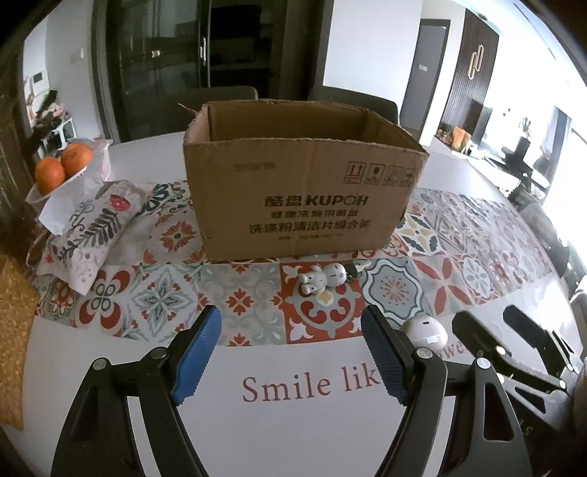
When the surface at <344, 167> and the surface at <410, 290> are compared by camera distance, the farther is the surface at <410, 290>.
Measured from the camera, the farther of the surface at <451, 96> and the surface at <354, 246> is the surface at <451, 96>.
Seen from the camera, the surface at <400, 146> lies at a depth of 22.6 cm.
